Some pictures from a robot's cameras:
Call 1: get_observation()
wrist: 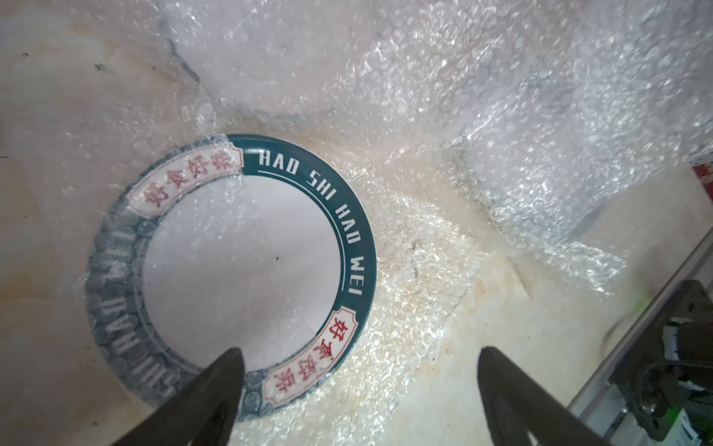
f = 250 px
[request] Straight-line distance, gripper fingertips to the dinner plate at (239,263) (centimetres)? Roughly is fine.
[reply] 13 cm
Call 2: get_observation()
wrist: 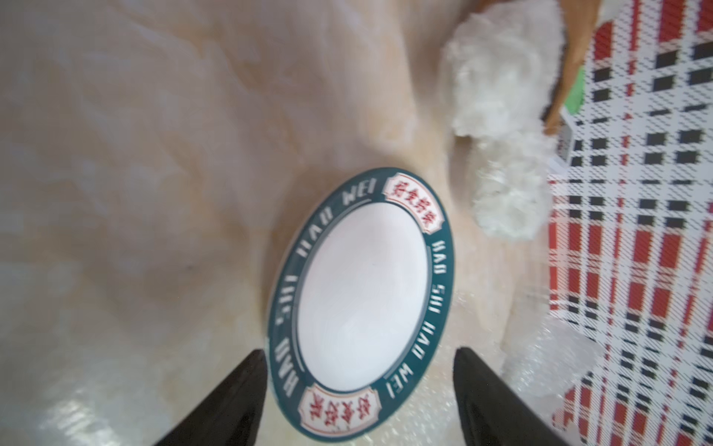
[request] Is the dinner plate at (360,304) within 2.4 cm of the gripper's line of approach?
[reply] no
